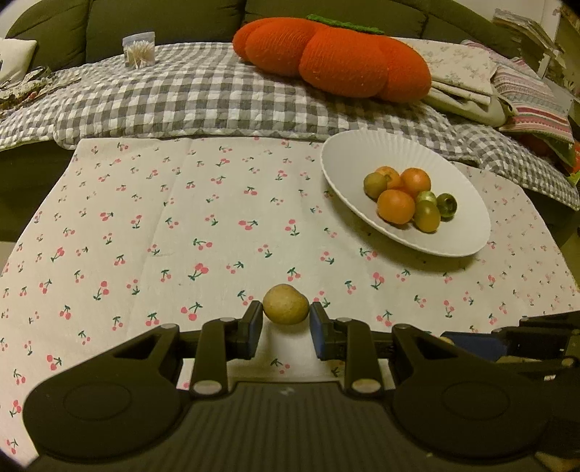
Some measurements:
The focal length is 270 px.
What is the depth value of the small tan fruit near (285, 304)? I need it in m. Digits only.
0.150

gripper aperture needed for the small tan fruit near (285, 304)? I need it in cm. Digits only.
2.7

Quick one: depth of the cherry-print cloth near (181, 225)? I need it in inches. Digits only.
9.6

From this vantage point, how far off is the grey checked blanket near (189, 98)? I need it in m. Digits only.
0.328

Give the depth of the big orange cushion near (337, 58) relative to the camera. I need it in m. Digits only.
0.301

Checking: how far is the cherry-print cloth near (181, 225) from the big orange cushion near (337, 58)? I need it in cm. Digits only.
29.5

